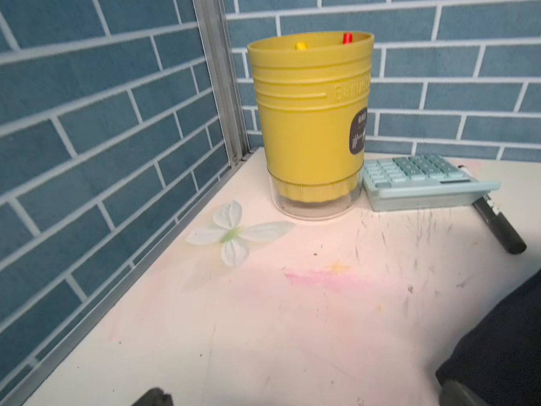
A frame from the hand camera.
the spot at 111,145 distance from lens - 348mm.
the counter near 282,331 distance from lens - 207mm.
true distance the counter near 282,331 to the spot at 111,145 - 275mm.
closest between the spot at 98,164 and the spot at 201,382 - The spot at 201,382.
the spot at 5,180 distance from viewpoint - 265mm.
